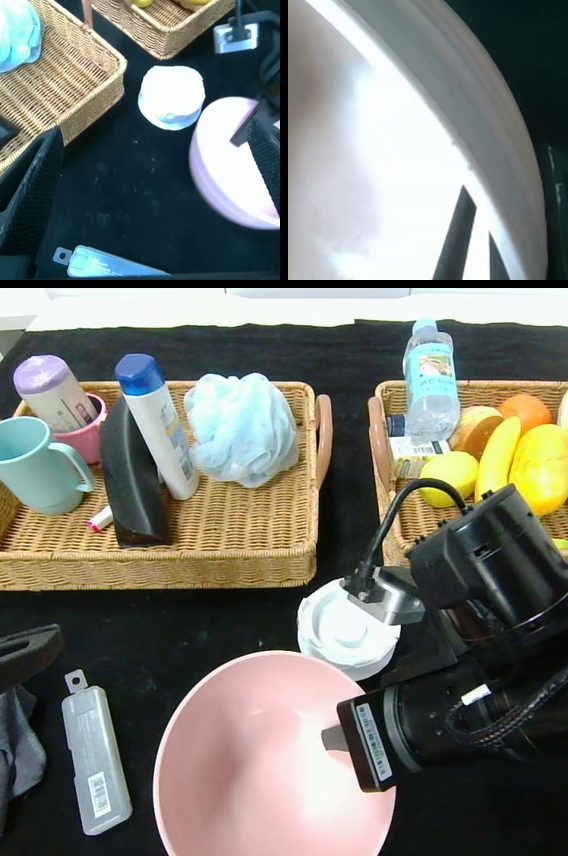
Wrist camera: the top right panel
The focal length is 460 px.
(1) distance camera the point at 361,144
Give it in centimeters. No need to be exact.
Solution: Approximately 17 centimeters
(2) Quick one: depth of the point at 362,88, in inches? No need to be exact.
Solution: Approximately 7 inches
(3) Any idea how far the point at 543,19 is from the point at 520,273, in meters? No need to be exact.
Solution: Approximately 0.11 meters
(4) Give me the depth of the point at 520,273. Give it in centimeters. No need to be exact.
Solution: Approximately 8 centimeters
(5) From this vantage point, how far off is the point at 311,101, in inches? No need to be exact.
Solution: Approximately 7 inches
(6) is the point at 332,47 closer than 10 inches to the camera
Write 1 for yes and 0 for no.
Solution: 1
